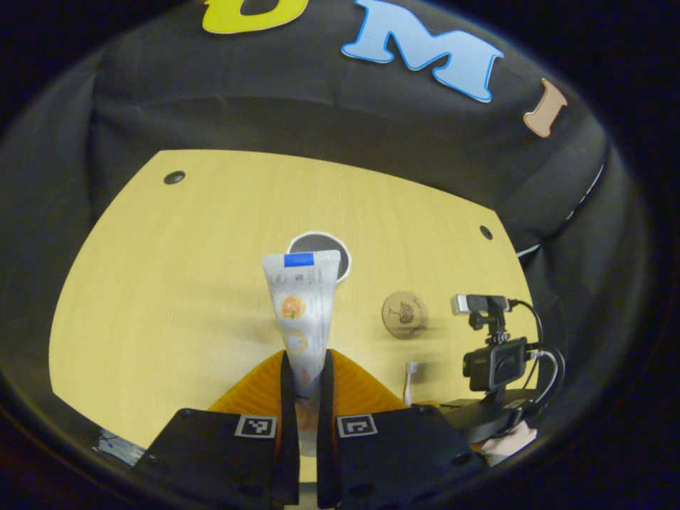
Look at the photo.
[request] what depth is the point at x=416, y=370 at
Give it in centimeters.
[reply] Estimated at 31.9 cm.
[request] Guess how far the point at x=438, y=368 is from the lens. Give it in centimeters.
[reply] 32.8 cm from the camera.
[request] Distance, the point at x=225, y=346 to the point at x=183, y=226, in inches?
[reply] roughly 10.9 in
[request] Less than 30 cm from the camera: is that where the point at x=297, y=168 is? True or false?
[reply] False.
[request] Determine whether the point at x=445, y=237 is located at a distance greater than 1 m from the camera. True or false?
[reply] False.
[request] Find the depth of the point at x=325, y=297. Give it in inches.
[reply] The depth is 4.4 in.
